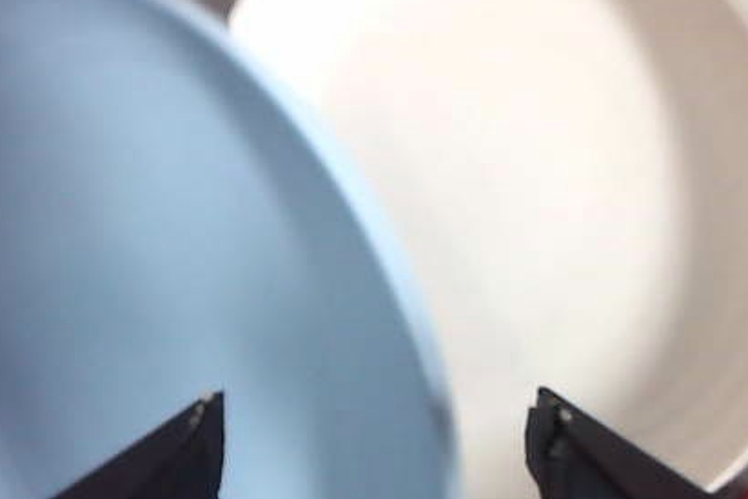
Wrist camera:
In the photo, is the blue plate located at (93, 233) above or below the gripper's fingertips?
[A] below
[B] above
[B]
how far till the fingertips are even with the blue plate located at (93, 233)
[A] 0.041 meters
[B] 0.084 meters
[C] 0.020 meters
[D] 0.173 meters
[B]
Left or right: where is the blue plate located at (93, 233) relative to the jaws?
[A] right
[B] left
[B]
